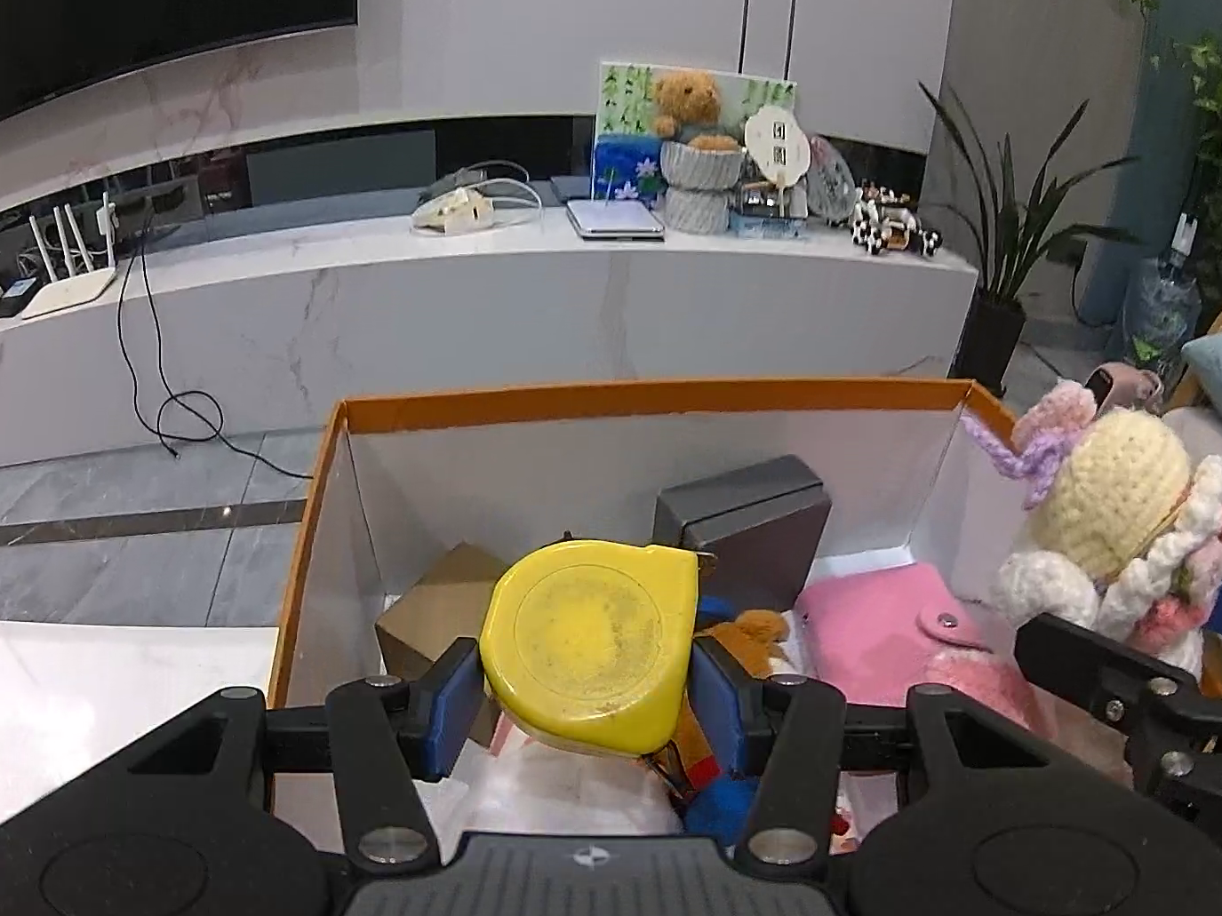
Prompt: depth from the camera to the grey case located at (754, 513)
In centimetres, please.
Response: 26.5 cm

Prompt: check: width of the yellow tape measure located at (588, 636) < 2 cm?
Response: no

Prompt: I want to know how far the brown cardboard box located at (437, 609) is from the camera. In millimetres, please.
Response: 253 mm

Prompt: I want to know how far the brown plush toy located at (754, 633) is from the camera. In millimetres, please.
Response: 210 mm

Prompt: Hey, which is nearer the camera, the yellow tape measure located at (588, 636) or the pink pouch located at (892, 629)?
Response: the yellow tape measure

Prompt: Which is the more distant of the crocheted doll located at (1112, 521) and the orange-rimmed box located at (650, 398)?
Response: the orange-rimmed box

